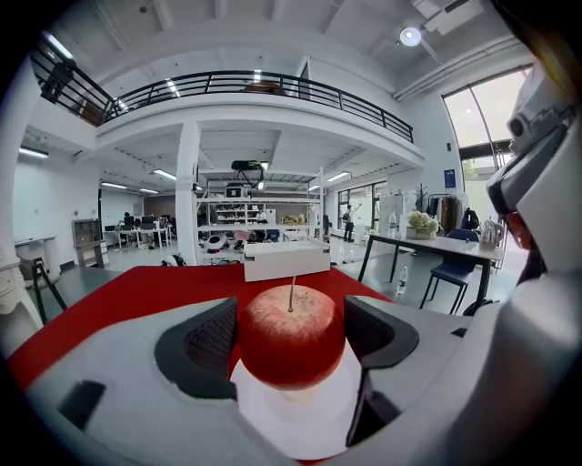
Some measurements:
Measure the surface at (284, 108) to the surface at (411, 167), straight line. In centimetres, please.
397.5 centimetres
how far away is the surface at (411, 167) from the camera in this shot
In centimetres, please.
313.3 centimetres
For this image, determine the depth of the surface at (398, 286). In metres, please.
1.357 metres
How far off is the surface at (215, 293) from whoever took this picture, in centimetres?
27.1 centimetres
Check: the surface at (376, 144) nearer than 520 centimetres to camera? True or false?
true
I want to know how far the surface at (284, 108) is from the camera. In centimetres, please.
173.0 centimetres
